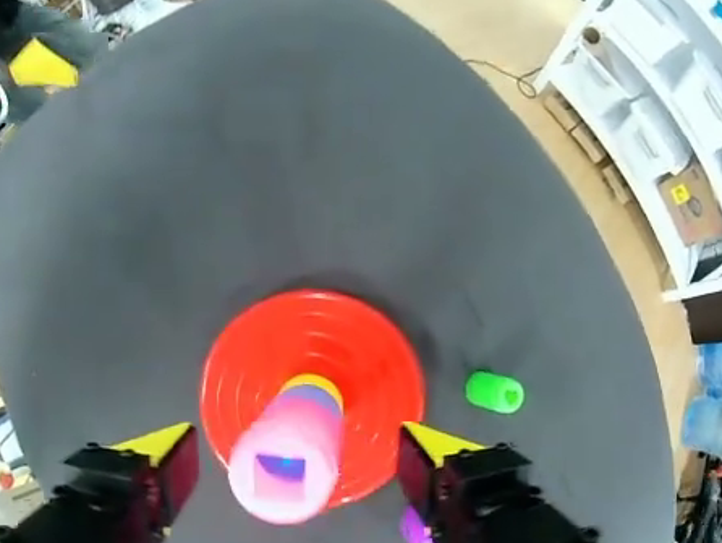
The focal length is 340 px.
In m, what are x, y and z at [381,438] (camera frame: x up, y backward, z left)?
(-0.119, -0.227, -0.018)

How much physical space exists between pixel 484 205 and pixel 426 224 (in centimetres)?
6.3

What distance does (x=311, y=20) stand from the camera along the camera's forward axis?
0.33 meters

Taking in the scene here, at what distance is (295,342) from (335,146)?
177mm

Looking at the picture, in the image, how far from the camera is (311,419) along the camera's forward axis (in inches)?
4.64

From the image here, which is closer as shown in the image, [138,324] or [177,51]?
[138,324]

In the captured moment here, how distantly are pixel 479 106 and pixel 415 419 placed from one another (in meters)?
0.31

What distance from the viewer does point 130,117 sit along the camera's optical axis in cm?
29.1

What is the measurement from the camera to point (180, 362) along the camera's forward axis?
0.24m

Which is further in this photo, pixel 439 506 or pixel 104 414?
pixel 104 414

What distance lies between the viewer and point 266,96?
0.997ft

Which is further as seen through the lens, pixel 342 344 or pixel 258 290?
pixel 258 290

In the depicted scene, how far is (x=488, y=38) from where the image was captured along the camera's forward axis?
4.337ft

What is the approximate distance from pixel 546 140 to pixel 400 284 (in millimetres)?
1313

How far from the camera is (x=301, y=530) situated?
22.2cm

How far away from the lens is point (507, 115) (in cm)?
32.4

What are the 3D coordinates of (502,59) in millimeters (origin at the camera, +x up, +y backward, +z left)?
(1006, -1292, -702)
